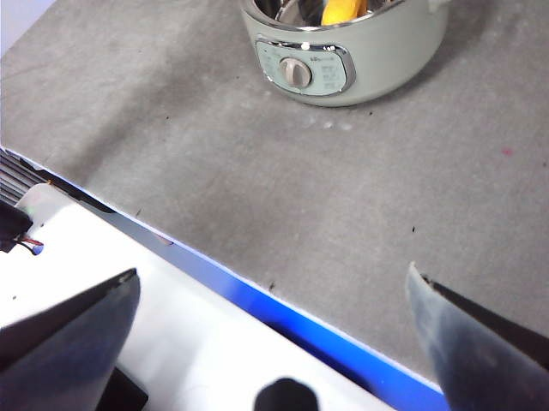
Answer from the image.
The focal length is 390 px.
Question: Find a pot and give the pixel.
Answer: [342, 50]

